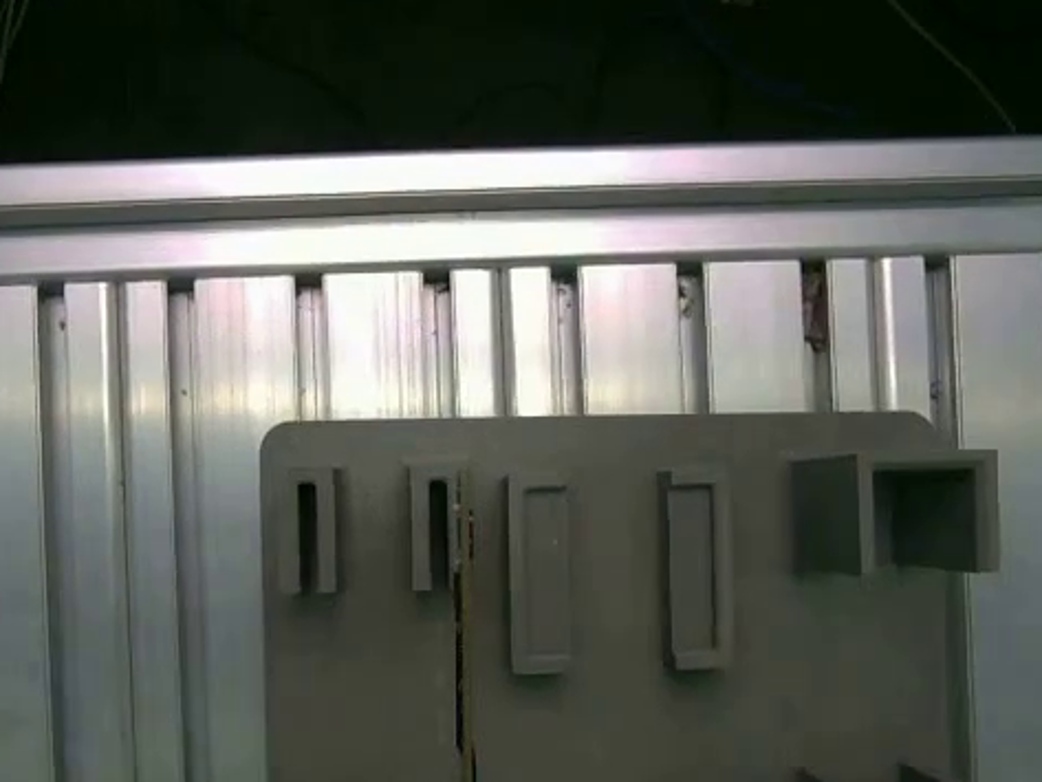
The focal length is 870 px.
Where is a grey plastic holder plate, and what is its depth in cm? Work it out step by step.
Position in the image: (659, 739)
Endpoints: (267, 663), (950, 663)
Size in the image = 950 - 267 = 683 px
Actual size ~ 20.8 cm
Depth = focal length * actual size / size in the image = 870 * 20.8 / 683 = 26.5 cm
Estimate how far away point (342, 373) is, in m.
0.271
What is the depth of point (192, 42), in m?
1.097
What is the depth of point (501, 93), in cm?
109.8
